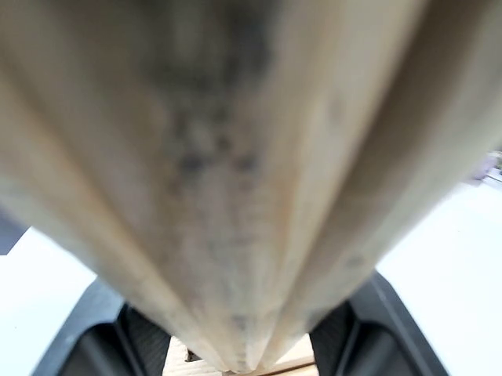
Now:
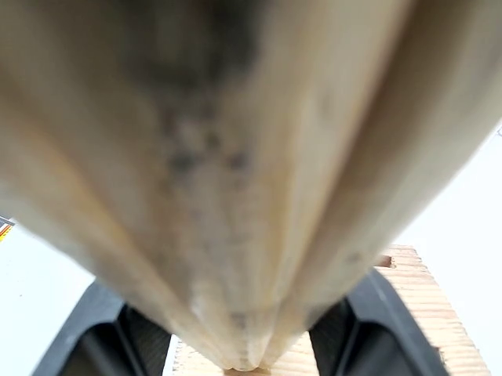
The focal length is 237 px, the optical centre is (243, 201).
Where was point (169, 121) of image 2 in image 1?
moved
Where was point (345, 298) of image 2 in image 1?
on the gripper
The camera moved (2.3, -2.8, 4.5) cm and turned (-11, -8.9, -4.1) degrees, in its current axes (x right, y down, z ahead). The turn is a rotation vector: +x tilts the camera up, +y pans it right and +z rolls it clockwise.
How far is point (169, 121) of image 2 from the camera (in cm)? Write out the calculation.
Match in image 1: it moved, so can't triangulate
Estimated depth: about 3.8 cm
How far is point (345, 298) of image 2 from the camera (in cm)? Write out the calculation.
Match in image 1: it moves with the camera, so can't triangulate
Estimated depth: about 5.8 cm
